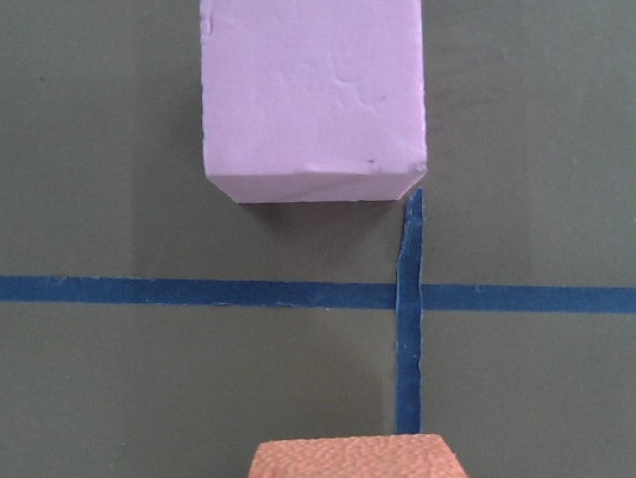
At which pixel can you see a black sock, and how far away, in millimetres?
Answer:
No black sock visible
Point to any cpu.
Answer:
Not found
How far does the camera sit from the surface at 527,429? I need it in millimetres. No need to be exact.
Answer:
208
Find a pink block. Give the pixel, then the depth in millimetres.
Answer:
313,77, 156 mm
